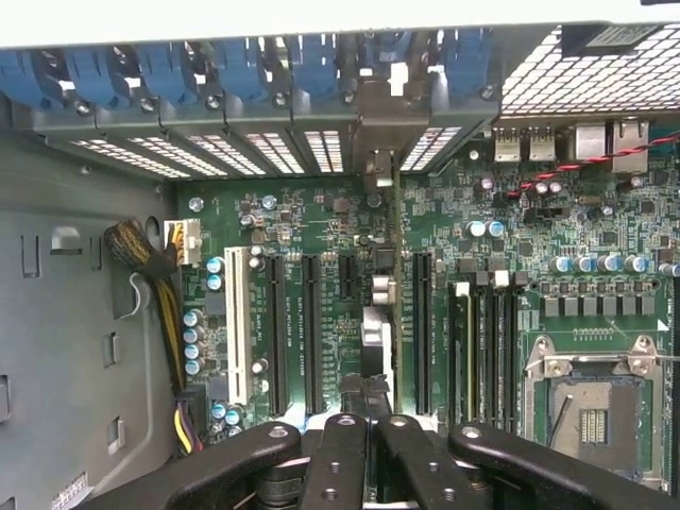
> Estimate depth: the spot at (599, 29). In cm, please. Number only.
9.0
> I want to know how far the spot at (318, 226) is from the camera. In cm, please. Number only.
23.4
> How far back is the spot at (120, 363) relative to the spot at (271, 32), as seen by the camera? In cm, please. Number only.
10.5
